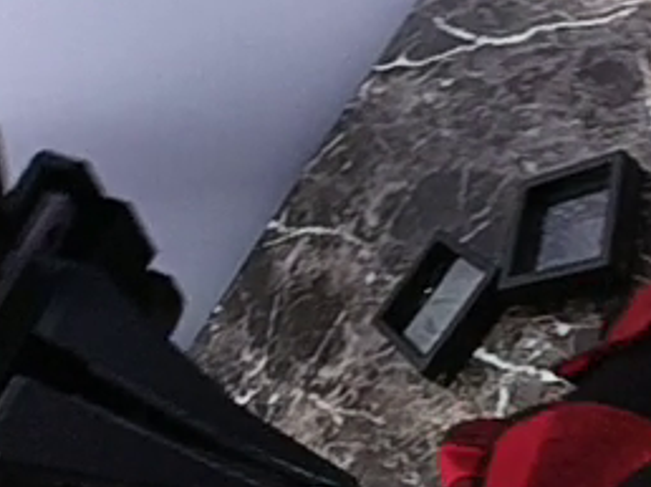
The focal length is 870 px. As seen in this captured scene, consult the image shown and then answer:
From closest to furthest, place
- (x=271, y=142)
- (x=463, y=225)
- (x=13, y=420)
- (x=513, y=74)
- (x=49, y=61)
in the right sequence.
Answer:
(x=13, y=420) < (x=463, y=225) < (x=513, y=74) < (x=49, y=61) < (x=271, y=142)

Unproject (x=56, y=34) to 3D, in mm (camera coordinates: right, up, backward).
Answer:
(-217, 168, -660)

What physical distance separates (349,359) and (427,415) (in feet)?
0.31

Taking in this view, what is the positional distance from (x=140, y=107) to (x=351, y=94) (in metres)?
0.19

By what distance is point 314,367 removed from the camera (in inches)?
21.97

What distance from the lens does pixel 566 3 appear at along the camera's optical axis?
55.1 cm

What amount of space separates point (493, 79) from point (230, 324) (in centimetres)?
27.9

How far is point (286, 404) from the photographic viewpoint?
0.56 metres

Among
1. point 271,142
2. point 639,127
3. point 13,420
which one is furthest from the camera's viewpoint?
point 271,142

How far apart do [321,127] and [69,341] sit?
604 mm

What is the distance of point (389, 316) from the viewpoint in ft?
1.63

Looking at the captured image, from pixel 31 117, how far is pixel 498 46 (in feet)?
1.20

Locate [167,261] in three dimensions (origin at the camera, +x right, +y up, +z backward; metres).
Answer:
(-0.135, -0.015, -0.735)

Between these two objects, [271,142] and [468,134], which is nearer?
[468,134]

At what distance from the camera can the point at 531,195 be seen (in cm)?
45.4

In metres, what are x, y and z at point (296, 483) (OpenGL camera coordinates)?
(-0.006, -0.052, -0.182)

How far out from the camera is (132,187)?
2.319ft

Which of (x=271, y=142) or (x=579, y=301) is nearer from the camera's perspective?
(x=579, y=301)

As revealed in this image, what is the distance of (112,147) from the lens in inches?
27.25

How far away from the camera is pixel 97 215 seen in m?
0.22

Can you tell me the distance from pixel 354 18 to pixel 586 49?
0.980 ft

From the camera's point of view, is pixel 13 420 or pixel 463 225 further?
pixel 463 225

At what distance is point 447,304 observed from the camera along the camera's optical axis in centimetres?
48.0
